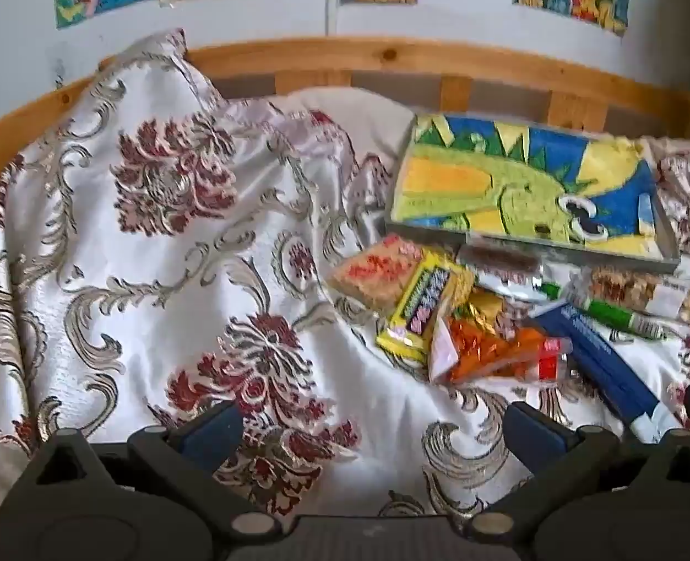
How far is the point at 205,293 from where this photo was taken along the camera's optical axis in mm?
323

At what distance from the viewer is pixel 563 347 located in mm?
282

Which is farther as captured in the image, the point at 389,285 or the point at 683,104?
the point at 683,104

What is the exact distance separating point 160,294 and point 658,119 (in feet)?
2.856

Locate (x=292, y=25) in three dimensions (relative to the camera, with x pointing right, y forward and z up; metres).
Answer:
(-0.096, 0.591, 0.432)

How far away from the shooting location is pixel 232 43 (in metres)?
0.558

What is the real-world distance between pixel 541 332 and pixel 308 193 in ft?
1.002

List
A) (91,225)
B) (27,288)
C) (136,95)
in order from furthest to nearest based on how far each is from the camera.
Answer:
(136,95) > (91,225) > (27,288)

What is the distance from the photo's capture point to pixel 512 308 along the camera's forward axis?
366mm

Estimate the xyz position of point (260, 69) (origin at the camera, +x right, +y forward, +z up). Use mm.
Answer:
(-138, 580, 336)

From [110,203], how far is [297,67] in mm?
371

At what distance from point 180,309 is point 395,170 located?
316 mm

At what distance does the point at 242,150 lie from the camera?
467mm

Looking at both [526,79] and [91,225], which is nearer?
[91,225]

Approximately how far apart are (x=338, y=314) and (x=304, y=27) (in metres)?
0.527

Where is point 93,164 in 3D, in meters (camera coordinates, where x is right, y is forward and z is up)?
(-0.262, 0.354, 0.123)

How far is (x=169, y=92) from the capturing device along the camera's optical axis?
0.435 meters

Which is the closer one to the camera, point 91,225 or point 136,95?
point 91,225

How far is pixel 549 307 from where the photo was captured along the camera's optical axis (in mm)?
361

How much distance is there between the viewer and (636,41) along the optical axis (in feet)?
1.751

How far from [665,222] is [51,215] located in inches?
26.49

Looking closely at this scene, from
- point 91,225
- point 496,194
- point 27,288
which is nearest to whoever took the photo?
point 27,288

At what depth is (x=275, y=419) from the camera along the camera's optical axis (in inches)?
9.89
